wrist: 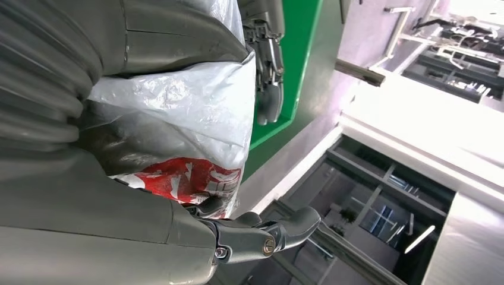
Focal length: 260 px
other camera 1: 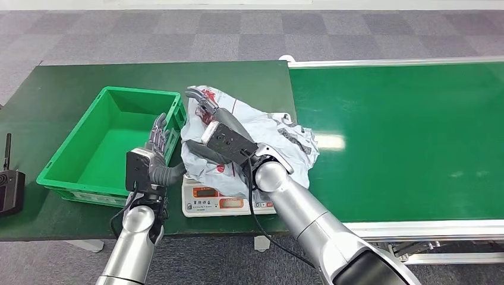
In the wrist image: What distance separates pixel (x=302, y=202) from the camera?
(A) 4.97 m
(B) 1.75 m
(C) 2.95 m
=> C
